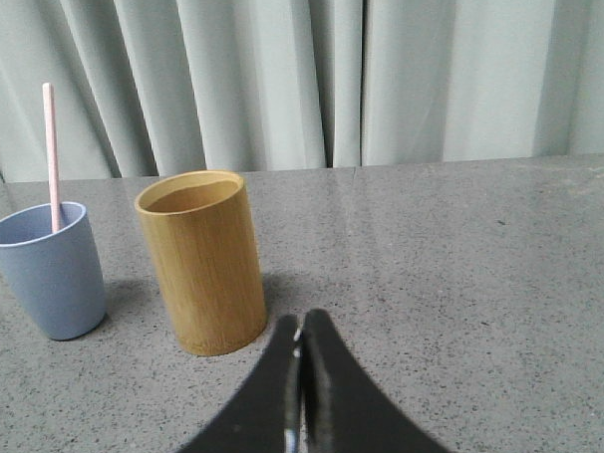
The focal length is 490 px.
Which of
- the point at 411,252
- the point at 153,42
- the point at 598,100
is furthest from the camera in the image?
the point at 153,42

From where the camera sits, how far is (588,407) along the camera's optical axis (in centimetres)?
31.2

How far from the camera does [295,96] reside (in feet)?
2.265

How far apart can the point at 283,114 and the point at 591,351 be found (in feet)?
1.632

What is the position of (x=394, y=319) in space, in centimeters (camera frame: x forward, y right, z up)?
(40.9, 7.6, -7.7)

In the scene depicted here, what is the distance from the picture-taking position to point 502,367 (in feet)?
1.147

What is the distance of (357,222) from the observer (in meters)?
0.567

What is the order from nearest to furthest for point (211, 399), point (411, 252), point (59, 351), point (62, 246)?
point (211, 399) < point (62, 246) < point (59, 351) < point (411, 252)

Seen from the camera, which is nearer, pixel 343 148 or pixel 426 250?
pixel 426 250

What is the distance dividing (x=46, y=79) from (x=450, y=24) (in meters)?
0.582

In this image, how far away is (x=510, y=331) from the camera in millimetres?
381

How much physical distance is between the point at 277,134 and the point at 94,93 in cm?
28.1

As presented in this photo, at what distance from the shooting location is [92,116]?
0.775 meters

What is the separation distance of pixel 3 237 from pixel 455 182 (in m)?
0.502

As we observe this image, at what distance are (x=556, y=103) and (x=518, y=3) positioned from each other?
142 millimetres

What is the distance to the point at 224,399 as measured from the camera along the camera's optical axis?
1.149 ft

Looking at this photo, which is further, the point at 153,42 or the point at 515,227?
the point at 153,42

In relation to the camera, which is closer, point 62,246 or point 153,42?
point 62,246

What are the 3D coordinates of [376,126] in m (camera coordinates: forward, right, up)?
(0.692, 0.105, 0.141)

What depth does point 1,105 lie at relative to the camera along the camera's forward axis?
0.774 meters

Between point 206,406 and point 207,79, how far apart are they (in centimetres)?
49.6

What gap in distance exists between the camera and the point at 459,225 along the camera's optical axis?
535 millimetres

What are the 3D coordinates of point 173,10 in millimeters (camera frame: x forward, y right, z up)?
(701, -184, 310)
